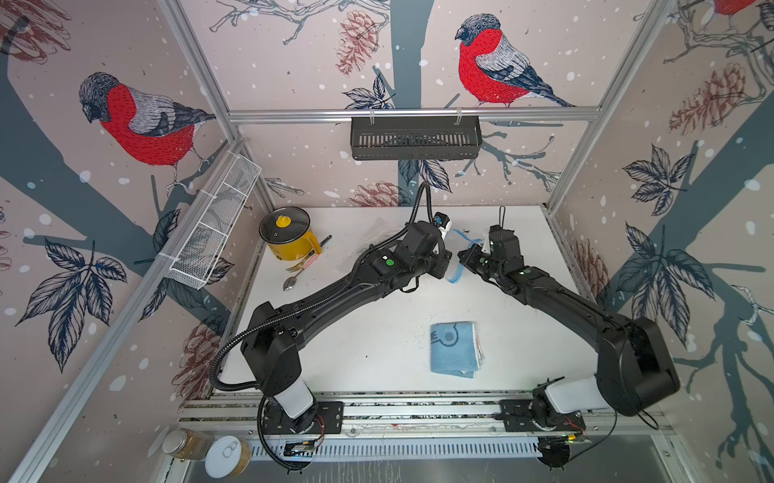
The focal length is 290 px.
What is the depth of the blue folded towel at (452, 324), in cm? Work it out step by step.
Edges: (430, 324), (474, 323)
Physical size ≈ 12.8 cm
Size in pixels = √((474 − 430)² + (324 − 323)²) = 44 px
Depth = focal length × physical size / size in pixels = 290 × 12.8 / 44 = 84.4 cm
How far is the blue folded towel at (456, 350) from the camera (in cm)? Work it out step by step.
Edges: (430, 350), (483, 350)
Physical size ≈ 15.4 cm
Size in pixels = 483 − 430 = 53 px
Depth = focal length × physical size / size in pixels = 290 × 15.4 / 53 = 84.3 cm
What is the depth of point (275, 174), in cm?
114.5
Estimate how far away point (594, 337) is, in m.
0.48
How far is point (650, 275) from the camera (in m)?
0.75
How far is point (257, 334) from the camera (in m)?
0.45
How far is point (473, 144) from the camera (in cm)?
94.2
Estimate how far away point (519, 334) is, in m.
0.89
